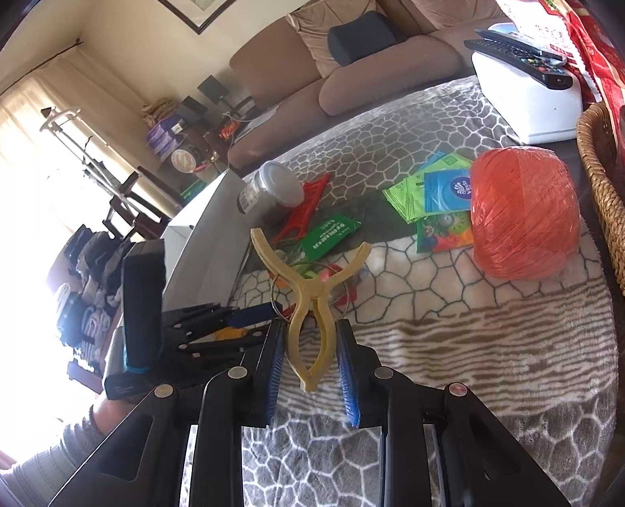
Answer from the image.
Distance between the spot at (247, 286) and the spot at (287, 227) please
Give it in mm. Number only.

108

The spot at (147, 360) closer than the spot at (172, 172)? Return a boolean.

true

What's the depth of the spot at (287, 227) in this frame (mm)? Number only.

378

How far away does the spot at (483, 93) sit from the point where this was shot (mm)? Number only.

269

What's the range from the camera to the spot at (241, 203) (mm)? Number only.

376

